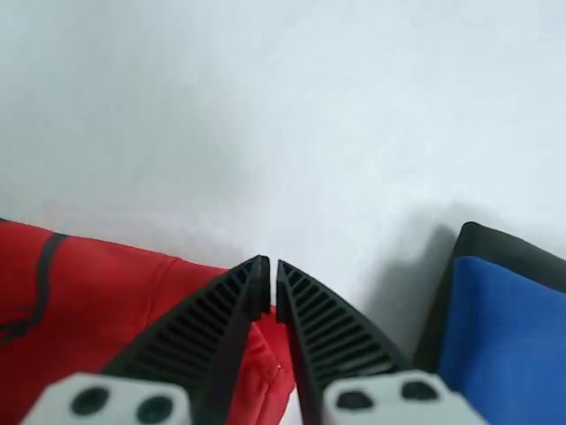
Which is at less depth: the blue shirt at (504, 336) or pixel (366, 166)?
the blue shirt at (504, 336)

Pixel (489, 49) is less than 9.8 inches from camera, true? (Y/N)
Y

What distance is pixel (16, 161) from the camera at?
roughly 5.9 inches

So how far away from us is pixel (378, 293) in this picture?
roughly 6.8 inches

